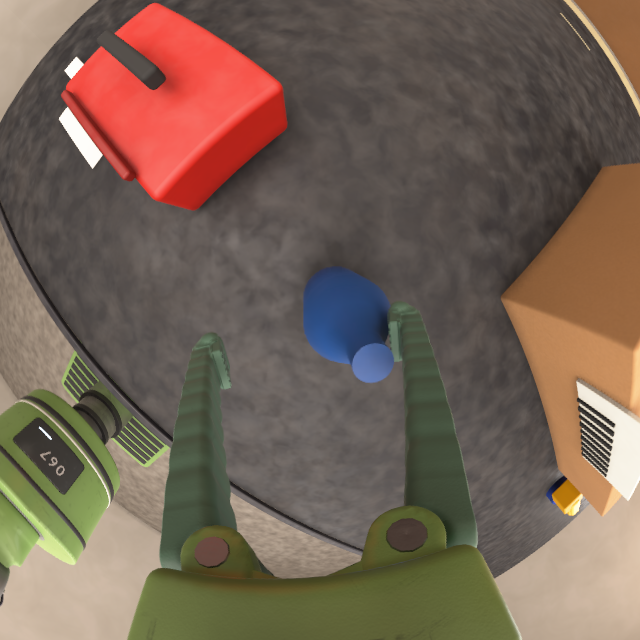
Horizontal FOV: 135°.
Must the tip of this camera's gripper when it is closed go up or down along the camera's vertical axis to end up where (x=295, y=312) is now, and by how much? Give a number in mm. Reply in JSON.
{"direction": "up", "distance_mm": 27}

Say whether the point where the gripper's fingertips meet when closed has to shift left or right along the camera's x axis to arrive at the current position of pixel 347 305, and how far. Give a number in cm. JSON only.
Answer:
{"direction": "right", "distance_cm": 3.4}

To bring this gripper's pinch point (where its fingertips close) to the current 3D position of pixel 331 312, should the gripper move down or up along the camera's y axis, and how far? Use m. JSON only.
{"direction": "up", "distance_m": 0.022}

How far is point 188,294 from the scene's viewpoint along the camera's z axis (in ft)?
1.206

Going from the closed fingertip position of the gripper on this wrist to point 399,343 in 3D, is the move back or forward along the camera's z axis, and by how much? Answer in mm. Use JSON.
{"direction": "back", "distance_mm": 39}

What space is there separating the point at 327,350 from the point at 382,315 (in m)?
0.055

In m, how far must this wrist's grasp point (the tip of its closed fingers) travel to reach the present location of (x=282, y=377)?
0.198

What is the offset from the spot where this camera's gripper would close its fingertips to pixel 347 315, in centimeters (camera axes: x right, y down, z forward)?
(3.3, -2.0, -2.2)

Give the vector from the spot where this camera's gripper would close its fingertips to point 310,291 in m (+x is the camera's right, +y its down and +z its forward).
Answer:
(0.002, -0.046, 0.050)

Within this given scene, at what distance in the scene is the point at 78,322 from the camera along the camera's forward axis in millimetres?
364

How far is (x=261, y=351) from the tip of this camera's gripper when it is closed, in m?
0.184

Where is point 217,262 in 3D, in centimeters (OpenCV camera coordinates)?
(-14.4, -8.1, 35.9)

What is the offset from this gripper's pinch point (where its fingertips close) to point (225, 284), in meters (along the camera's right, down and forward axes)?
(-0.122, -0.066, 0.135)

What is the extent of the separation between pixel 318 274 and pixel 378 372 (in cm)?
19.4

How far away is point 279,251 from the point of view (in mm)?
361

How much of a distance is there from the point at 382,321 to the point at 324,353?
0.064 metres

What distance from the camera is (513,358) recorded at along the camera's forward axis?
1.425 feet

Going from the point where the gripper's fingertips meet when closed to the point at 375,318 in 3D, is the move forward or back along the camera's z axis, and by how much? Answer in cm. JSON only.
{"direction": "back", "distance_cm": 2.2}

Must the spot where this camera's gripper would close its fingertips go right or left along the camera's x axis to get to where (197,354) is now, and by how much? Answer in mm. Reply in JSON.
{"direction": "left", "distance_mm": 82}

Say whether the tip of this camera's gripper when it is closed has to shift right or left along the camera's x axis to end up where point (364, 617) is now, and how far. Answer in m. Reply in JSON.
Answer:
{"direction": "right", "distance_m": 0.019}
